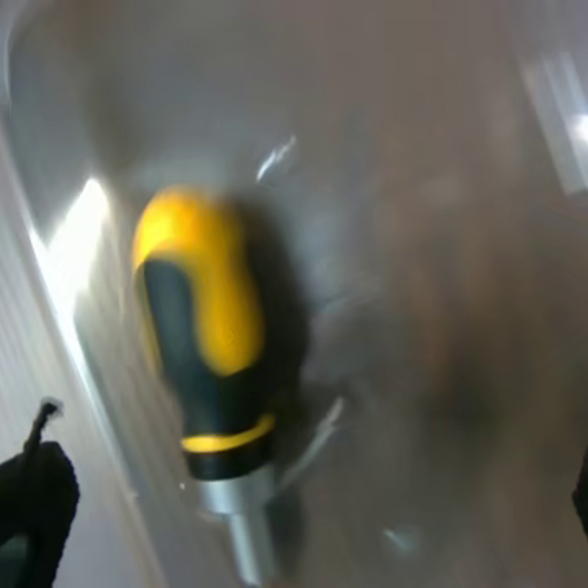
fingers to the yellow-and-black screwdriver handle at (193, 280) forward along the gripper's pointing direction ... 5.1 centimeters
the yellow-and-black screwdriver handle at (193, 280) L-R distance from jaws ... left: 3.3 centimeters
